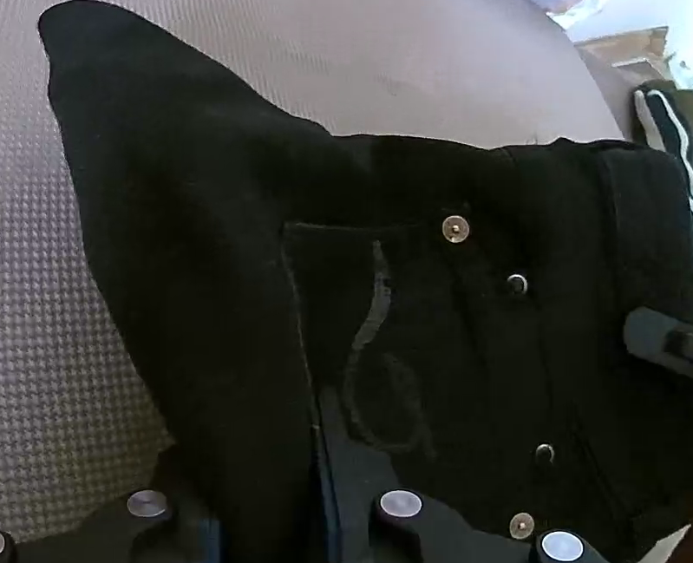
Please compare point 72,497 and point 107,537 and say which is nearer to the camera. point 107,537
Please compare point 596,369 and point 254,412 and say which is nearer to the camera. point 254,412
Please compare point 692,72 and point 79,415 and say which is nearer to the camera. point 79,415
distance from camera to point 136,386 (cm)? No need to be exact. Number only. 15
what is distance between point 72,497 and point 596,369
Measure in cm. No need to be exact. Number only. 18
How far apart are point 107,537 and point 692,72 in real space, point to point (cm)? No need to be exact. Number only. 131
Find the distance between point 136,386 and point 79,415. Measure in cm. No need to be exact. Number only. 2
